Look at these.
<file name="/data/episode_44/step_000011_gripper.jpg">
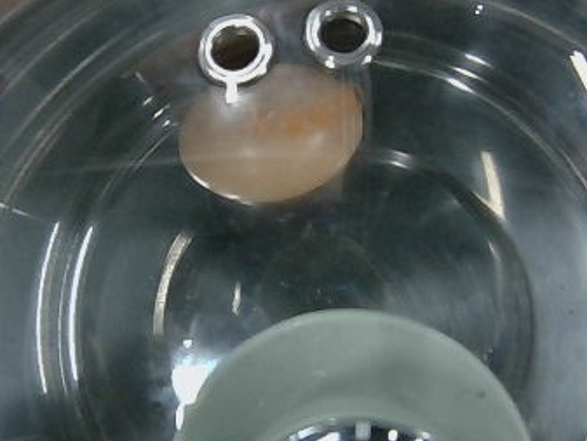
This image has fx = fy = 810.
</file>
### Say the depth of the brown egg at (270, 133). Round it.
Looks like 24 cm.

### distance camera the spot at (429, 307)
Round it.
Somewhere near 27 cm.

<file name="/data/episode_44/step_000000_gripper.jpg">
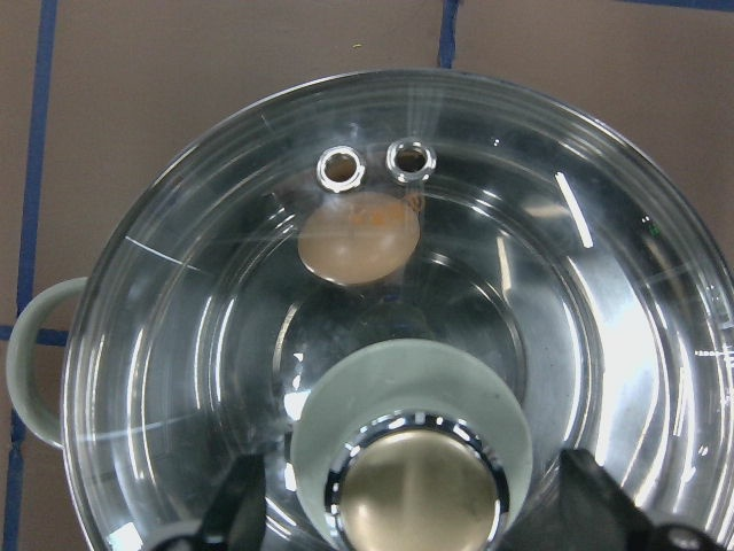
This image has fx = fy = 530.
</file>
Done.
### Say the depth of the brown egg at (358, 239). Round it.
Looks like 24 cm.

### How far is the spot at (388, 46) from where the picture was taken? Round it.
About 32 cm from the camera.

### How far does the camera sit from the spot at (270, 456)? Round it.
Estimated at 26 cm.

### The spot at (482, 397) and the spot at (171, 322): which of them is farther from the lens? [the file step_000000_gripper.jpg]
The farther one is the spot at (171, 322).

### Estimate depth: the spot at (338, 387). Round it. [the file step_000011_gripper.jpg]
It's about 15 cm away.

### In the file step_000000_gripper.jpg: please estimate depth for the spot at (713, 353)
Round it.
19 cm, roughly.

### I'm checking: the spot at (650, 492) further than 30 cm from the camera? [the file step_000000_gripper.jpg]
No

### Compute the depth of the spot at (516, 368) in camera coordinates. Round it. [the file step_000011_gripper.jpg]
Its depth is about 26 cm.

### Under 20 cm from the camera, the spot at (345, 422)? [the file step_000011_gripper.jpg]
Yes

